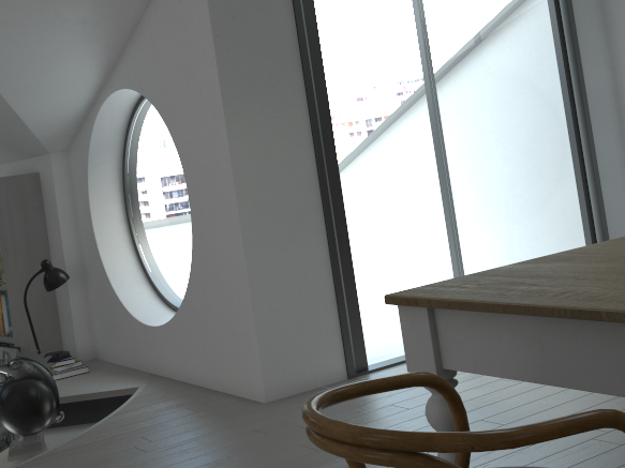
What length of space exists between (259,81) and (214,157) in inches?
18.1

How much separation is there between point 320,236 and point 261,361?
0.73 m

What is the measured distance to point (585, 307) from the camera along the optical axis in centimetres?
201

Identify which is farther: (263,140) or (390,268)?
(390,268)

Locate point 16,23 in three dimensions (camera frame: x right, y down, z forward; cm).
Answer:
(-158, -112, 489)

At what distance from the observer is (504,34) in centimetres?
2680

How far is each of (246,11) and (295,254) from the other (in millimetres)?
1289

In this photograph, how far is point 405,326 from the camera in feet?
8.27

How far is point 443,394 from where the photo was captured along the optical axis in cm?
211

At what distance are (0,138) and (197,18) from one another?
8.06 ft

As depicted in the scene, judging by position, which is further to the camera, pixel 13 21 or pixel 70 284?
pixel 70 284

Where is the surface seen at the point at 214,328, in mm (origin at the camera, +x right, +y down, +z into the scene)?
(-528, 505, 5172)

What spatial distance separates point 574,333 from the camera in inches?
82.7

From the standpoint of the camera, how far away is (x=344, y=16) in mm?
20586

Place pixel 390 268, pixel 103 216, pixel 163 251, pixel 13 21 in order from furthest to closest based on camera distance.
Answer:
pixel 163 251, pixel 390 268, pixel 103 216, pixel 13 21

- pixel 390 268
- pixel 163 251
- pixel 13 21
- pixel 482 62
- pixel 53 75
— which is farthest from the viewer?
pixel 482 62

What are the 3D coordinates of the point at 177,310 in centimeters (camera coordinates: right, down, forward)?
(-87, 49, 611)

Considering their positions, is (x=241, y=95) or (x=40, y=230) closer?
(x=241, y=95)

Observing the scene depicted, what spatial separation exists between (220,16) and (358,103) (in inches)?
636

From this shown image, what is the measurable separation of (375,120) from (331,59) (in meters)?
1.65

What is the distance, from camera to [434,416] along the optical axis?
2504mm

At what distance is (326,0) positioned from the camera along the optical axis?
2056 cm

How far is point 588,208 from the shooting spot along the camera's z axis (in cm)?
628
